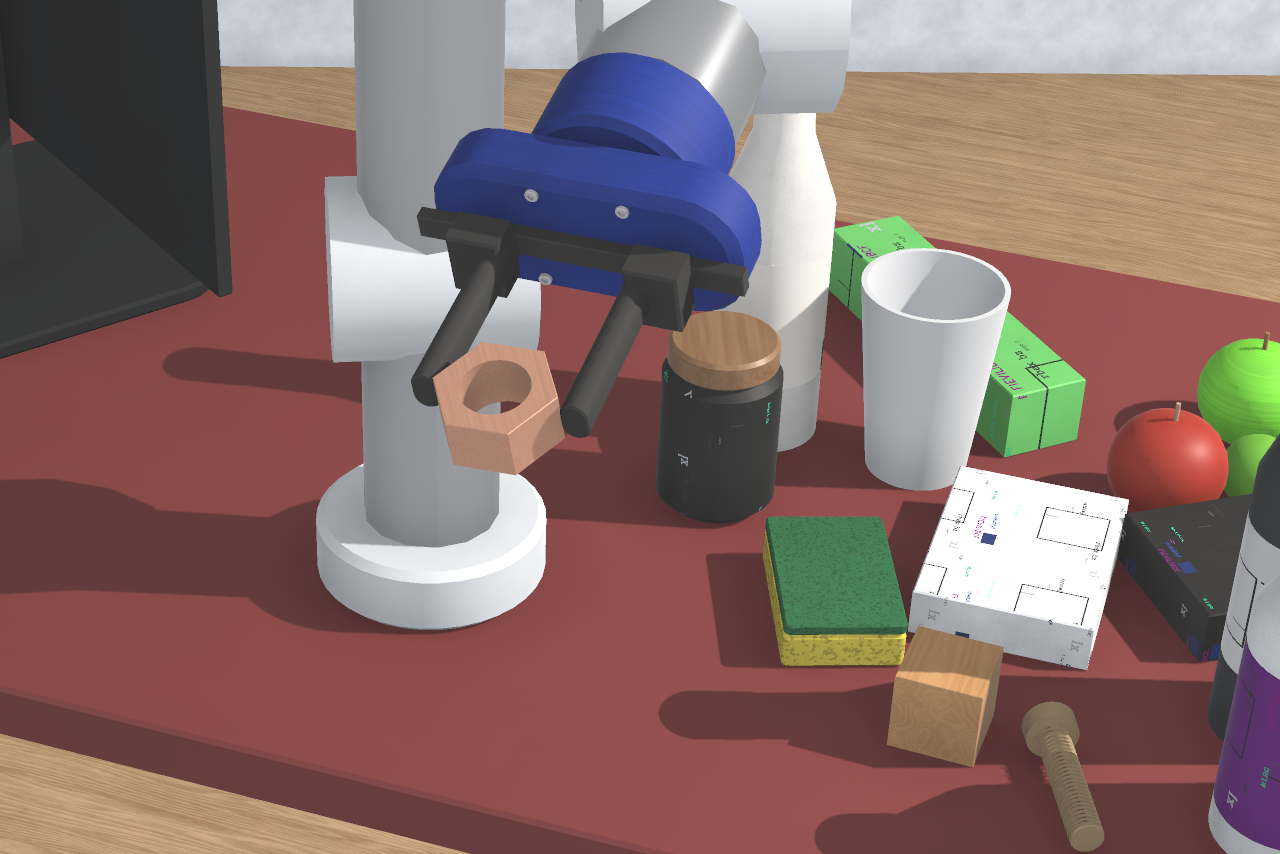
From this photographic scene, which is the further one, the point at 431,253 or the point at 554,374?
the point at 554,374

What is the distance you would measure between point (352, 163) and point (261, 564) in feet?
1.43

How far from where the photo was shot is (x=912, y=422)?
1.33 m

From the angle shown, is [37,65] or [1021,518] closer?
[1021,518]

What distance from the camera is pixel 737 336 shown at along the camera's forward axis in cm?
129.5

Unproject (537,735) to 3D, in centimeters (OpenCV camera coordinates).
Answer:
(-4.7, 14.1, 117.8)

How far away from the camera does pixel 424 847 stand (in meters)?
2.33

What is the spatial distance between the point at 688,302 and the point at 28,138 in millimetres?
876

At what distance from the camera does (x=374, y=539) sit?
4.074 feet

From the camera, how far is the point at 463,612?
123.4 cm

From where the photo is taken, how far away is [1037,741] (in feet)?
3.84

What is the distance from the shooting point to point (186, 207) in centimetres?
130.1

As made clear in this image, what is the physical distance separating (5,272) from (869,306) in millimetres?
518

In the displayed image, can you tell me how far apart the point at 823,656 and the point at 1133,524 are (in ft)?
0.60

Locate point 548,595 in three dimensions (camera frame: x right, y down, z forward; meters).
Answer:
(-0.045, 0.083, 1.268)

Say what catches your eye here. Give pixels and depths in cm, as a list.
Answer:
- bolt (1064,771): 114.2 cm
- sponge (834,591): 123.7 cm

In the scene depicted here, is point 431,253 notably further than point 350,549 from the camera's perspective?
No

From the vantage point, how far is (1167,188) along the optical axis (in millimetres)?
3472
